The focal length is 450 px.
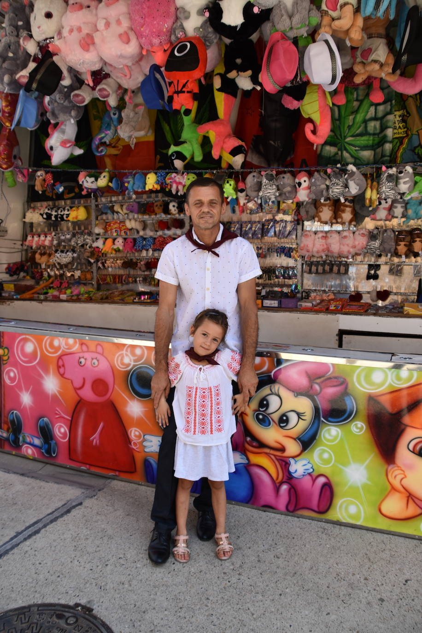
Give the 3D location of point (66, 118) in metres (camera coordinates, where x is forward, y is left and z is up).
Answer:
(4.46, 1.44, 1.97)

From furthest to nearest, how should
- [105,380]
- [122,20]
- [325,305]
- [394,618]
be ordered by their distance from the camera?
[325,305]
[122,20]
[105,380]
[394,618]

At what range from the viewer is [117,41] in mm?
3459

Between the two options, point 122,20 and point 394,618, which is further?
point 122,20

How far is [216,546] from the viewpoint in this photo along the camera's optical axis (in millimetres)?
2131

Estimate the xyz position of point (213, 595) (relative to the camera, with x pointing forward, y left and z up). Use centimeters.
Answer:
(182, -1, -113)

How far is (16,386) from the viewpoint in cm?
298

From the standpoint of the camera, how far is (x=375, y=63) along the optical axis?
3.35 metres

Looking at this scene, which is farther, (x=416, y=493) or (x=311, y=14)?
(x=311, y=14)

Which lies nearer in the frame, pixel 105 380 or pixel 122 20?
pixel 105 380

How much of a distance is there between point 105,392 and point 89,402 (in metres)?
0.15

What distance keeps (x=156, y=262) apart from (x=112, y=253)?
74 cm

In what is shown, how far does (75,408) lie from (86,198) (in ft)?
13.6

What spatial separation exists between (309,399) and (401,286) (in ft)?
10.4

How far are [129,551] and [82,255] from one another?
4.94 m

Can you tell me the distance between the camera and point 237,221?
5480mm

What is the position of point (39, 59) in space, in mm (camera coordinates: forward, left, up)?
(3877, 1480, 2220)

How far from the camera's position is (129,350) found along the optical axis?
101 inches

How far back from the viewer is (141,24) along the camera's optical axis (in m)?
3.30

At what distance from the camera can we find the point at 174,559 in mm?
2045

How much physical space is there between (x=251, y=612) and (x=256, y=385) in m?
0.89

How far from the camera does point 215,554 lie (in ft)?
6.81

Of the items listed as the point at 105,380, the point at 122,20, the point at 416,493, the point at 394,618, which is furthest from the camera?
the point at 122,20
